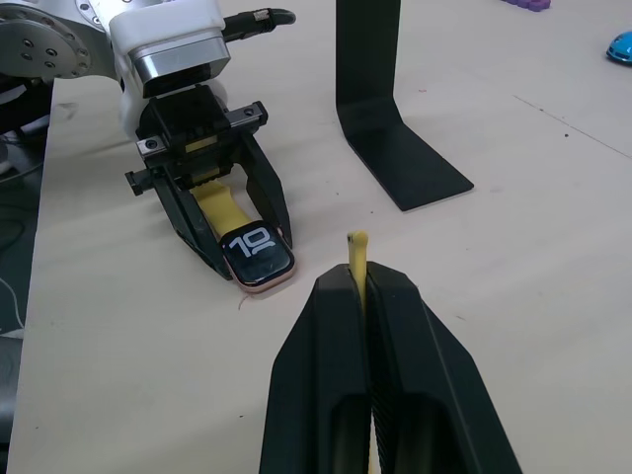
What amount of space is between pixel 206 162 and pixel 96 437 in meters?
0.149

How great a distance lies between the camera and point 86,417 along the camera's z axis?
165mm

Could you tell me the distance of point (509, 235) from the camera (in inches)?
8.93

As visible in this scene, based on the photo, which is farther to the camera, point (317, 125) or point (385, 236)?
point (317, 125)

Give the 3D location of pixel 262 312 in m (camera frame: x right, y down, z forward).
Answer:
(-0.029, 0.038, 0.199)

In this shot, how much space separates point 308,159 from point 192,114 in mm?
103

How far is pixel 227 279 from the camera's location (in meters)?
0.208

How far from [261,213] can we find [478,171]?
155 millimetres

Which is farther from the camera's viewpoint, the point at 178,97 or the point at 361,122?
the point at 361,122

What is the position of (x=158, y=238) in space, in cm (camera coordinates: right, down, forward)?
(-10.0, 0.0, 24.0)

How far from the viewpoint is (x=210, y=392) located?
6.69 inches

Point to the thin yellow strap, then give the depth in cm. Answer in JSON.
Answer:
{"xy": [357, 260], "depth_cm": 8.7}

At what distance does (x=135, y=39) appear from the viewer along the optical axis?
0.522ft

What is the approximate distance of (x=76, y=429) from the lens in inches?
6.38

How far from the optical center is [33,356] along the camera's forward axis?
0.610 feet

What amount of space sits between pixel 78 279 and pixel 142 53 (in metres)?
0.133

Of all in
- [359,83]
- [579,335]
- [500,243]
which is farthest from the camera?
[359,83]

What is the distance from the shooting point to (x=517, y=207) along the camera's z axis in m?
0.244
